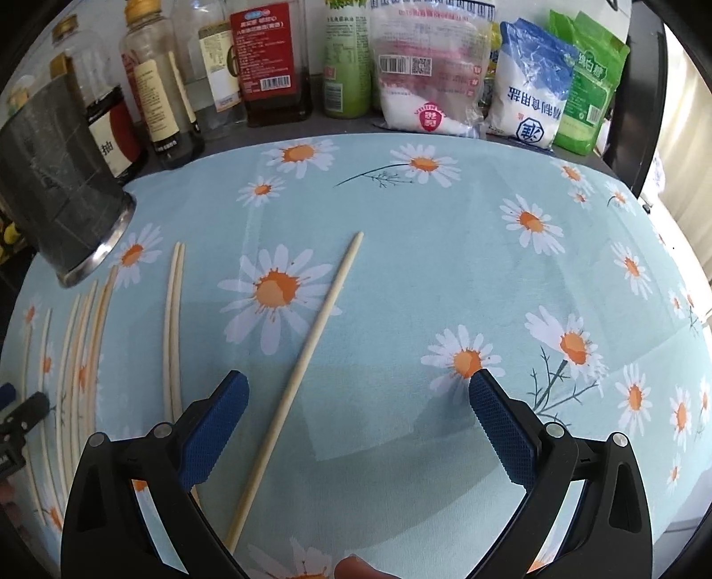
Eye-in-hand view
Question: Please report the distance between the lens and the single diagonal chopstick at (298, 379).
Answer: Approximately 11.7 cm.

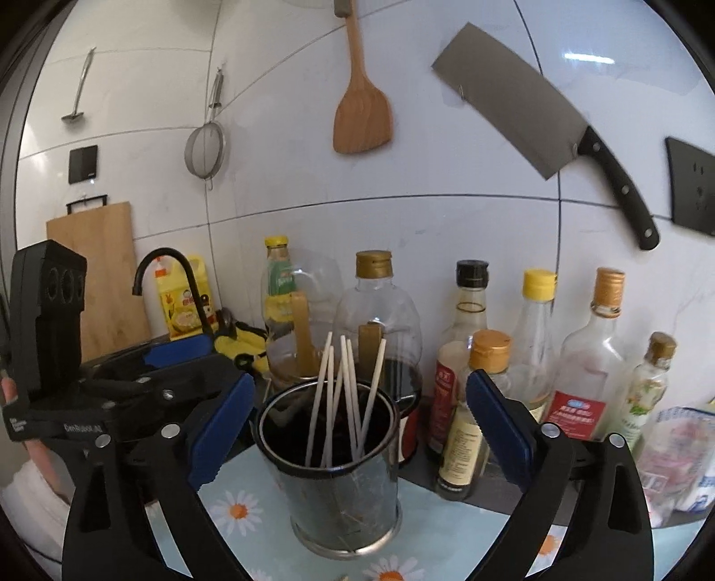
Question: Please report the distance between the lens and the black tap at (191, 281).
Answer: Approximately 54.1 cm.

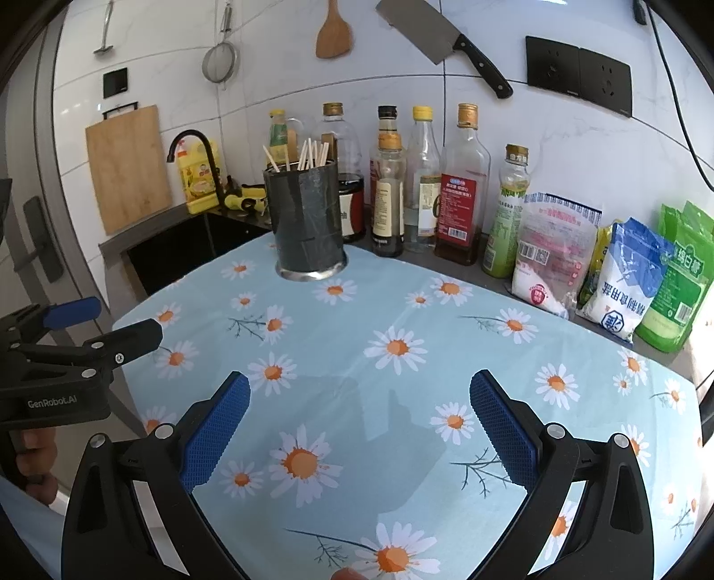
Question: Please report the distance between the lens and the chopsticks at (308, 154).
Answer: Approximately 38.8 cm.

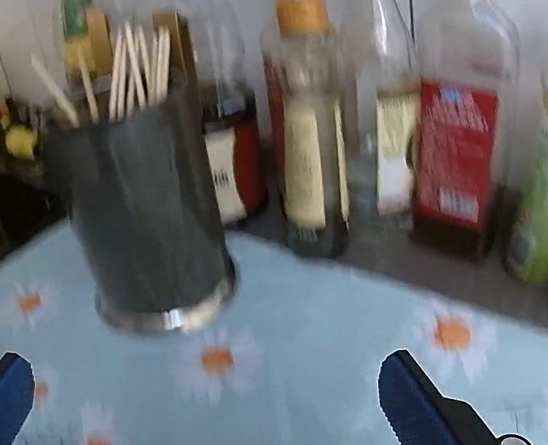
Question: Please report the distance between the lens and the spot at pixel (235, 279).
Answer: Approximately 34.3 cm.

